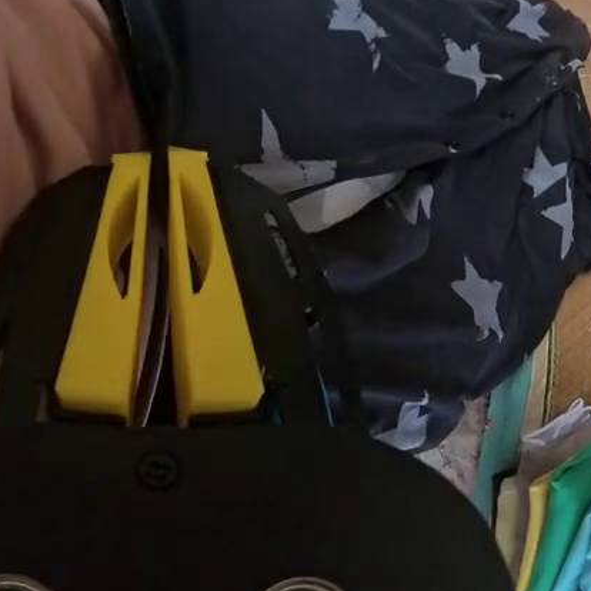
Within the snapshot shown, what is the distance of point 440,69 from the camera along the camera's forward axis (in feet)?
1.638

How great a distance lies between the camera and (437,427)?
1.454ft

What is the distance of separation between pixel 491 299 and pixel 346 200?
0.837 feet

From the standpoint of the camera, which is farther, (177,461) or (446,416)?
(446,416)

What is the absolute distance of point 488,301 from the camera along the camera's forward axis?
1.605 ft

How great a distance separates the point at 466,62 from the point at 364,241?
0.385m

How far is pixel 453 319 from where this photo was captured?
17.39 inches

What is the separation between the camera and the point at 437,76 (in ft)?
1.619

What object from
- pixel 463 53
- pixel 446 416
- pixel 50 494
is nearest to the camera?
pixel 50 494

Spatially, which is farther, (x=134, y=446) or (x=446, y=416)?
(x=446, y=416)

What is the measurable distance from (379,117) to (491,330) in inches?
11.04

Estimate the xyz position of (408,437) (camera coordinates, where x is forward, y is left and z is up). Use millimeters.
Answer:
(395, -115, -140)

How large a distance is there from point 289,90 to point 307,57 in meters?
0.051

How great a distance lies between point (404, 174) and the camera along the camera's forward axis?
1.453 ft

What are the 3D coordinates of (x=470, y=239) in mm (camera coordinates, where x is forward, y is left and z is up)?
(505, -225, 57)

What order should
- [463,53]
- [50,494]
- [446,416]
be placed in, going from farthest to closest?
[463,53], [446,416], [50,494]

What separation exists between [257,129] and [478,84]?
426mm

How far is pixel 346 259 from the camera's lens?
33.5 centimetres

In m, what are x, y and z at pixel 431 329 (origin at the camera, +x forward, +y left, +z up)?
(0.413, -0.137, -0.038)

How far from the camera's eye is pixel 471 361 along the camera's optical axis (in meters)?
0.453

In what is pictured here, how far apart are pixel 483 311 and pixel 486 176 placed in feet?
0.602

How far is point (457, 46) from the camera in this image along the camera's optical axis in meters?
0.518

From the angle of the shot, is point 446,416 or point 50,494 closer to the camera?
point 50,494
